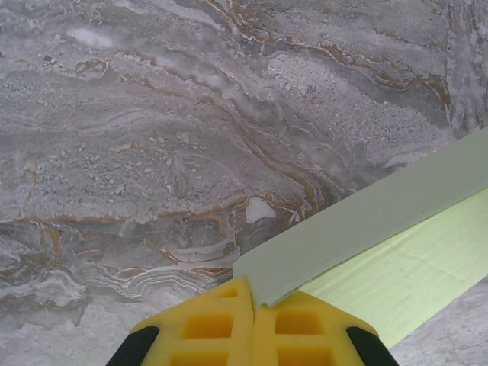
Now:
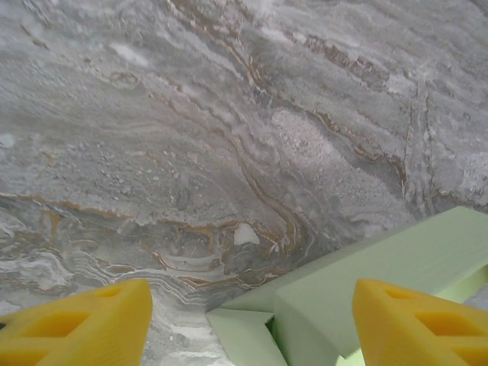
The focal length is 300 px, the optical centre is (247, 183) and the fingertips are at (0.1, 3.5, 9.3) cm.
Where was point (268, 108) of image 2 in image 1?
[260, 57]
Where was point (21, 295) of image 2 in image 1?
[42, 315]
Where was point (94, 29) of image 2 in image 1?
[46, 19]
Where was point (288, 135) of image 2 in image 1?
[290, 83]
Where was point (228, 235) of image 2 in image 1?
[238, 215]
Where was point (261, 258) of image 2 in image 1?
[281, 231]
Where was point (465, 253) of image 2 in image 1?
out of view
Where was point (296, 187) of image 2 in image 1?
[310, 143]
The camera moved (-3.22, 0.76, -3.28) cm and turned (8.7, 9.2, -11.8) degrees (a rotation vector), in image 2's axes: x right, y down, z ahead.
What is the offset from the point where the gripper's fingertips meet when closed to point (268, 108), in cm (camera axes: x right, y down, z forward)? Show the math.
Match in image 1: (260, 57)
Lens distortion: small
With the camera's turn undone = (260, 57) rotated by (-8.7, -9.2, 11.8) degrees = (232, 108)
Disparity in x = 232 - 268 = -36 px
Pixels from centre = 232 - 247 = -15 px
Depth = (focal length * move right - pixels from centre * move ahead) / disparity = (300 * (-3.22) - (-15) * (-3.28)) / (-36) = (-966 - 49.2) / (-36) = -1015.2 / (-36) = 28.2 cm
Right of the camera = (x - centre x) * depth / focal length = (268 - 247) * 28.2 / 300 = 2.0 cm
Down from the camera = (y - centre y) * depth / focal length = (108 - 183) * 28.2 / 300 = -7.0 cm
From the fingertips = (right, down, depth) - fingertips = (2.0, -7.0, 28.2) - (0.1, 3.5, 9.3) = (1.9, -10.5, 18.9) cm
Would closing now pinch that exact spot? no
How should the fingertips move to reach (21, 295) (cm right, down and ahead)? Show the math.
Match in image 1: (42, 315)
Lens distortion: small
With the camera's turn undone = (42, 315) rotated by (-8.7, -9.2, 11.8) degrees = (-95, 336)
Disparity in x = -95 - 21 = -116 px
Pixels from centre = -95 - 247 = -342 px
Depth = (focal length * move right - pixels from centre * move ahead) / disparity = (300 * (-3.22) - (-342) * (-3.28)) / (-116) = (-966 - 1121.76) / (-116) = -2087.76 / (-116) = 18.0 cm
Right of the camera ≈ -13.8 cm
Down from the camera ≈ 6.8 cm
From the fingertips = (right, down, depth) - fingertips = (-13.8, 6.8, 18.0) - (0.1, 3.5, 9.3) = (-13.9, 3.3, 8.7) cm
Would closing now pinch that exact spot? no
